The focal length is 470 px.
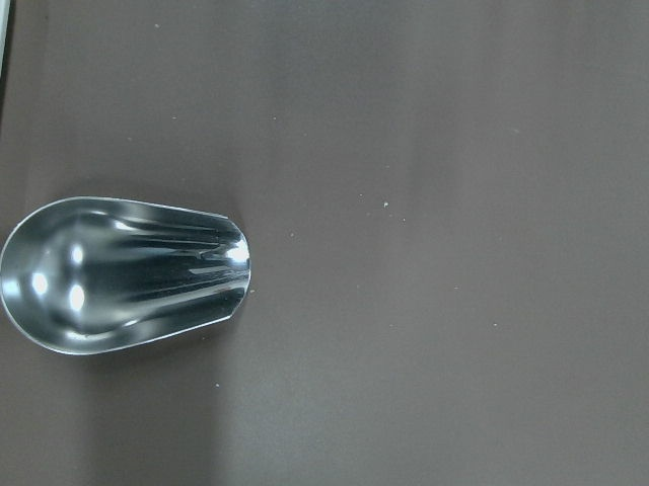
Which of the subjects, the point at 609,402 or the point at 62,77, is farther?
the point at 609,402

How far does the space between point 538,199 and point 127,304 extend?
0.981 ft

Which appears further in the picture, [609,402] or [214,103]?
[609,402]

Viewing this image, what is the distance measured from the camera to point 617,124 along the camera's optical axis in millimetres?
348

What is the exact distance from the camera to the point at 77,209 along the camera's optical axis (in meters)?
0.29

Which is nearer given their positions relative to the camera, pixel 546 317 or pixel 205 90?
pixel 205 90

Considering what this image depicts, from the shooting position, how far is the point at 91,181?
325 mm

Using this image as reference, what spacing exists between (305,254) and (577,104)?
0.751 feet

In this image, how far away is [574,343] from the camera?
1.153 ft

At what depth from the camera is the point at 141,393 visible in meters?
0.33

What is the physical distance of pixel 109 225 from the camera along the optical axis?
0.986 ft

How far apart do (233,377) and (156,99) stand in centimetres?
20.3

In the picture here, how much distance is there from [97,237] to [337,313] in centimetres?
16.8

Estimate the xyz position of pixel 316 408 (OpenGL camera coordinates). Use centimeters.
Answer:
(-0.6, -12.1, -34.0)

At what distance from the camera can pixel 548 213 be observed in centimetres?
34.7

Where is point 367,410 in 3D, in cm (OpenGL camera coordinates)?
(3.1, -12.4, -34.3)

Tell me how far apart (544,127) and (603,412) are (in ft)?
0.72

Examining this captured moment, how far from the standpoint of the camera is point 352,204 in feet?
1.11

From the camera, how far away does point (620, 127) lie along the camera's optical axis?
34.8cm

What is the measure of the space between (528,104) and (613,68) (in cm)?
7.0

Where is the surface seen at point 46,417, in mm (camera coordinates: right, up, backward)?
(-196, -124, -328)
